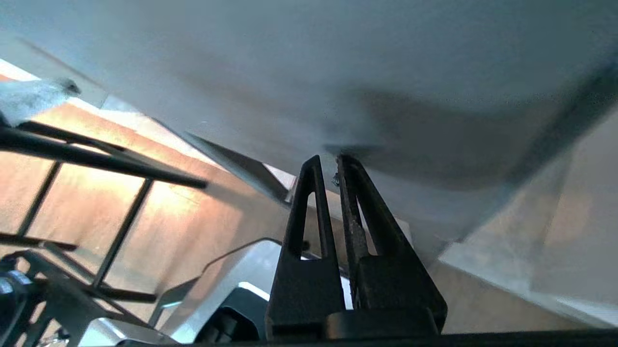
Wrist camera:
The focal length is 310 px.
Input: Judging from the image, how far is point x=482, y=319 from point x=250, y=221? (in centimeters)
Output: 60.7 cm
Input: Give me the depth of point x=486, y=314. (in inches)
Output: 25.6 in
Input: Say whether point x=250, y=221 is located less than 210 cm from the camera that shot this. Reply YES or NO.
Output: YES
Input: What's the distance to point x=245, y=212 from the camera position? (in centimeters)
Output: 90.4 cm
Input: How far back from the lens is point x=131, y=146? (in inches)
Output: 44.1 in
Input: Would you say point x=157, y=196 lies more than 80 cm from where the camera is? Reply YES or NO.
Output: YES
